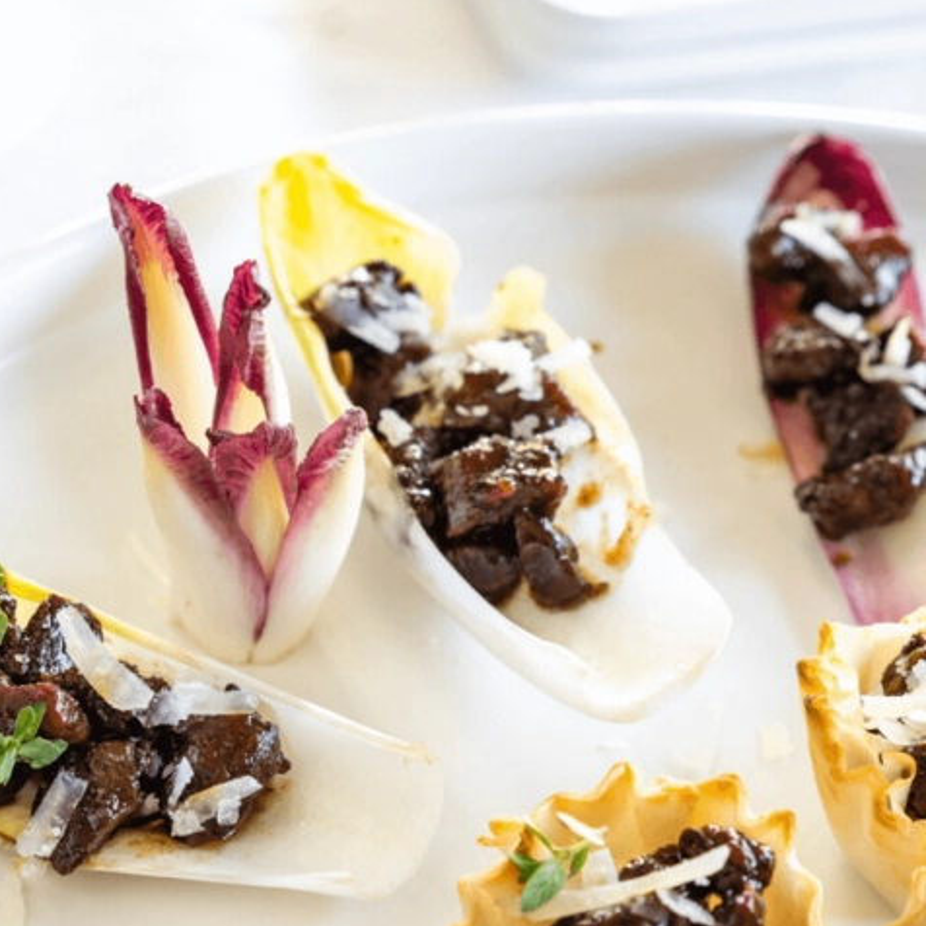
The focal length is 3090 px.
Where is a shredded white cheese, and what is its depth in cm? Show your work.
Pixel: (631, 888)
Edges: (528, 917), (728, 858)
Size in pixels = √((728 - 528)² + (917 - 858)²) = 209 px
Physical size ≈ 2.4 cm
Distance from the camera = focal length · physical size / size in pixels = 3090 · 2.4 / 209 = 35.5 cm
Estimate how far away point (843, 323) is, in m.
0.437
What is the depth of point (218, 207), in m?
0.453
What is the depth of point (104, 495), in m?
0.432
